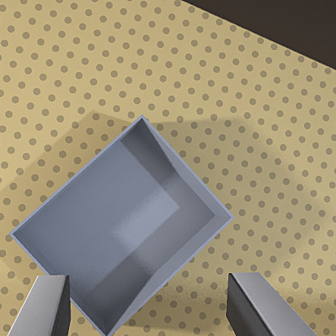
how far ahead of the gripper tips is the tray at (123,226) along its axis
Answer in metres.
0.209

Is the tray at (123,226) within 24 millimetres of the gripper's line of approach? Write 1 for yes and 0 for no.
0

